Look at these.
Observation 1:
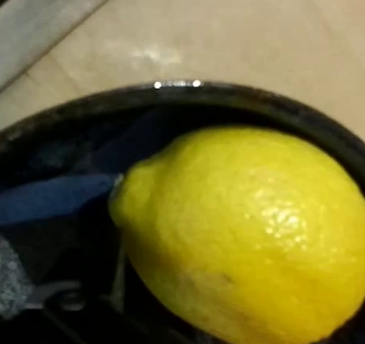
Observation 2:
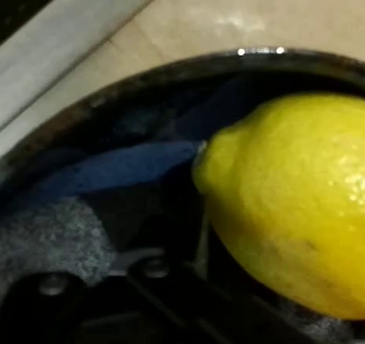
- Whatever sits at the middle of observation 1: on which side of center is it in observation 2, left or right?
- right
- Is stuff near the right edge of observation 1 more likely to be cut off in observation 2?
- yes
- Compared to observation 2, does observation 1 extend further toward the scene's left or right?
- right
